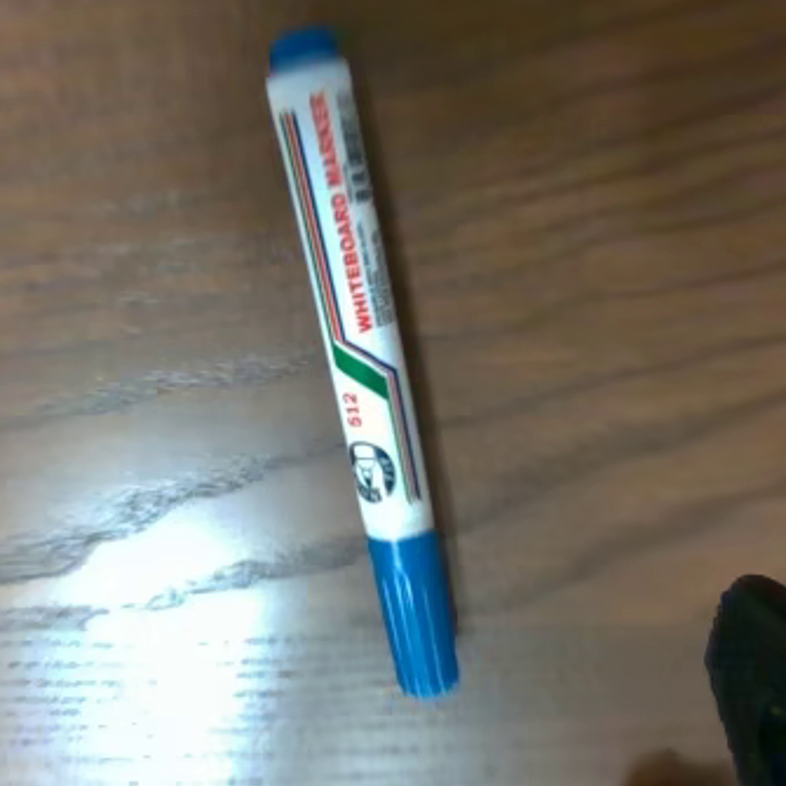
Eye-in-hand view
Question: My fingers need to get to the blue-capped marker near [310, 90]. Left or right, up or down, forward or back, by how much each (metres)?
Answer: right: 0.001; up: 0.062; forward: 0.076

